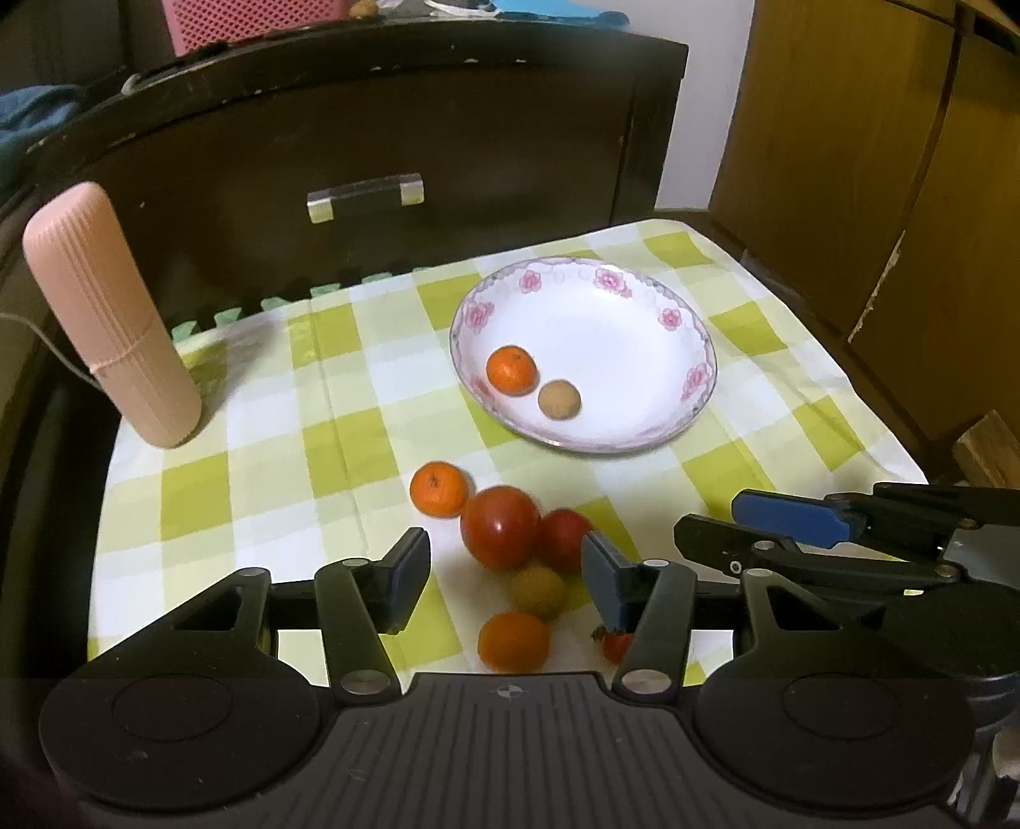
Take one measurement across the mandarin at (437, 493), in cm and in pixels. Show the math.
True size: about 3.1 cm
Endpoints: (425, 515), (454, 466)
Size in pixels = sqrt((454 - 425)^2 + (515 - 466)^2) = 57 px
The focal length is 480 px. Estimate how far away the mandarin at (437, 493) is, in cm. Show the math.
Distance from the camera = focal length * true size / size in pixels = 480 * 3.1 / 57 = 26.1 cm
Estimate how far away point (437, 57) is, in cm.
25.6
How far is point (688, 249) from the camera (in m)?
0.42
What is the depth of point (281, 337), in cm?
34.2
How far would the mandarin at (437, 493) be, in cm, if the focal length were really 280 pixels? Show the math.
Distance from the camera = focal length * true size / size in pixels = 280 * 3.1 / 57 = 15.2 cm
